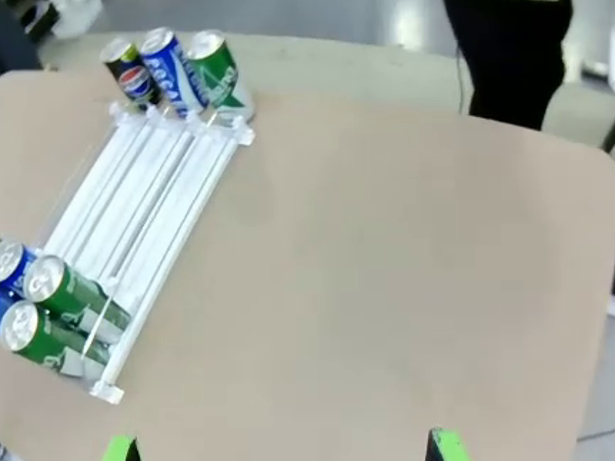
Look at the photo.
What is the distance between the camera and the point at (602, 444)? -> It's roughly 1.14 m from the lens.
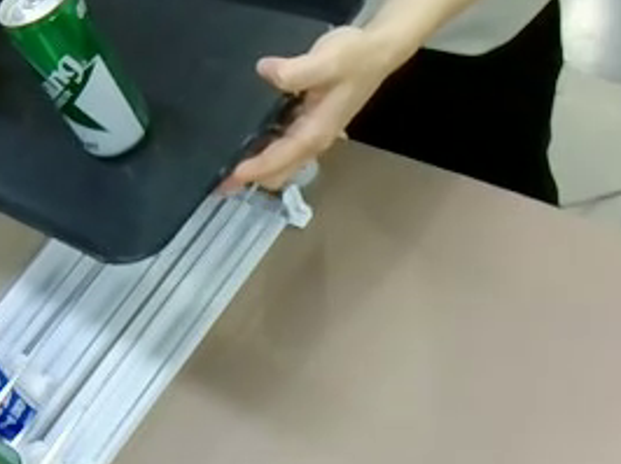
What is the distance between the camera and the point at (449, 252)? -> It's roughly 0.71 m from the lens.
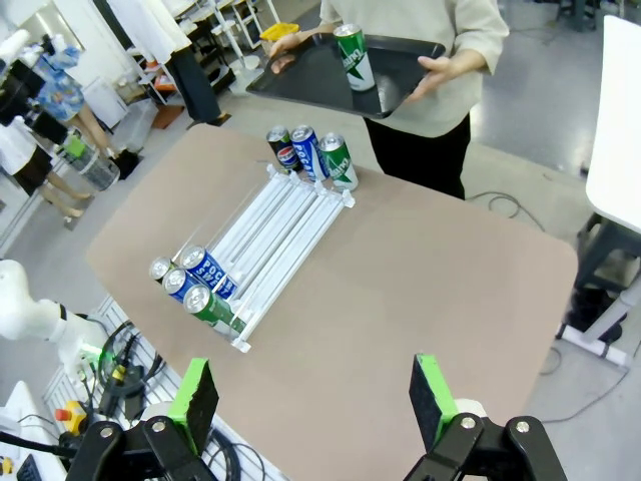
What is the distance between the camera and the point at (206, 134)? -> It's roughly 1.09 m from the lens.
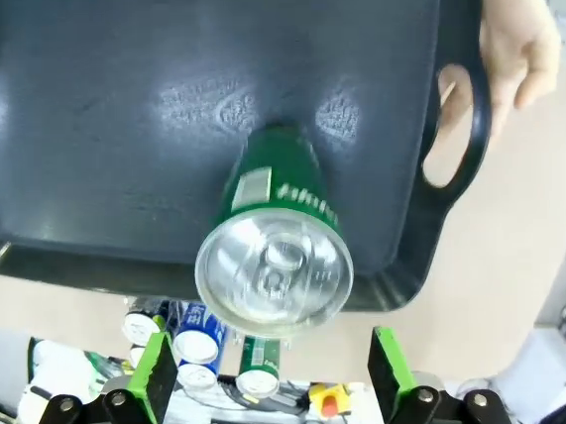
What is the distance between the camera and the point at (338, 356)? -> It's roughly 0.57 m from the lens.
